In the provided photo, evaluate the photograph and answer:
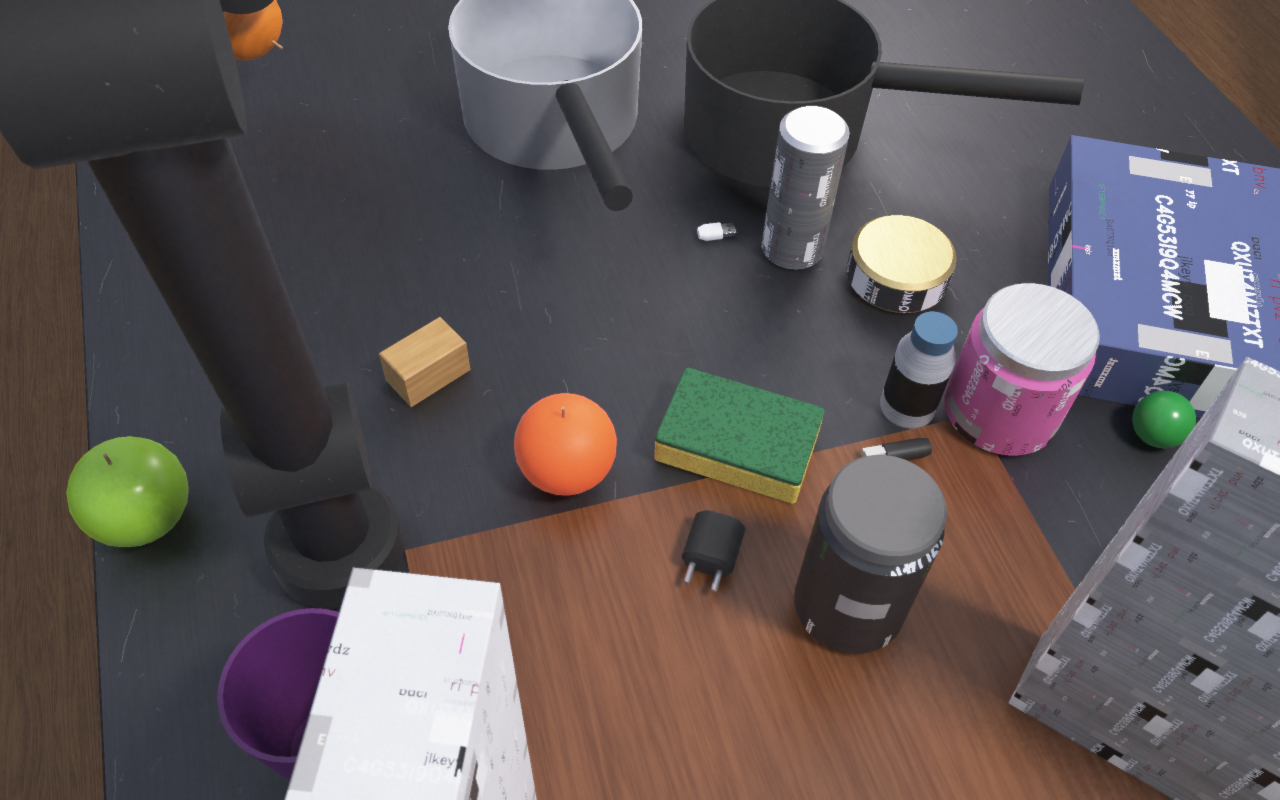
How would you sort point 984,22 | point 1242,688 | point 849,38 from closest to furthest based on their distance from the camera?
point 1242,688 < point 849,38 < point 984,22

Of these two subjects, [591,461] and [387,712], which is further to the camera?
[591,461]

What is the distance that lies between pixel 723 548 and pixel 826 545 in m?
0.112

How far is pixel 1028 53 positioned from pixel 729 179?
0.367 m

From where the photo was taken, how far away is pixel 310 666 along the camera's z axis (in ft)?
2.182

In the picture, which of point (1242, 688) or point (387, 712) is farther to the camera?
point (1242, 688)

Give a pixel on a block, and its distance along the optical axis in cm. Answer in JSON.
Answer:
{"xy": [425, 361], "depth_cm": 82.5}

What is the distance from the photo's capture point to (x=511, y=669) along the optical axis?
0.477 metres

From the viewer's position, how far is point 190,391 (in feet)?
2.779

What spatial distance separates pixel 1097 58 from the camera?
1121mm

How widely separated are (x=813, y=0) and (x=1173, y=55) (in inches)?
15.59

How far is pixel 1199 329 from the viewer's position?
32.52 inches

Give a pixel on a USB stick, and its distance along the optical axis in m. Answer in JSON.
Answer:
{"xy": [716, 231], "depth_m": 0.949}

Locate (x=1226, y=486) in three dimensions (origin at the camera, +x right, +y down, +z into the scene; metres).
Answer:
(0.256, 0.038, 0.485)

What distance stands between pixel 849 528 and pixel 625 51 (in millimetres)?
591

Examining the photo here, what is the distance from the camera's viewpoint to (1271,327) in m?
0.829

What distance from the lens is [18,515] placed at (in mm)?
1570

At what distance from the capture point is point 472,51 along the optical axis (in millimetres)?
1040

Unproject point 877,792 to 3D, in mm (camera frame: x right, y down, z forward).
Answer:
(144, 239, 676)
